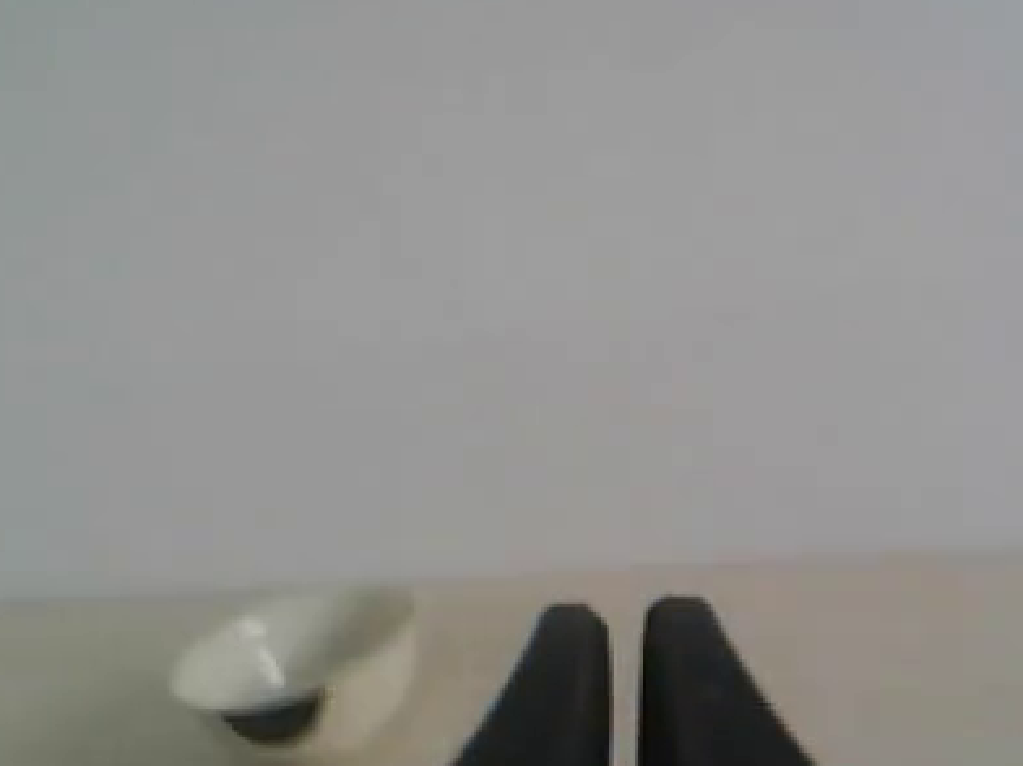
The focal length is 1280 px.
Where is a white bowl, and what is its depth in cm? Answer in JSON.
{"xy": [321, 652], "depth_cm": 68.2}
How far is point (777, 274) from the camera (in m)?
0.664
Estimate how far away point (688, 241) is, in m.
0.670
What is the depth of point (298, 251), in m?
0.733
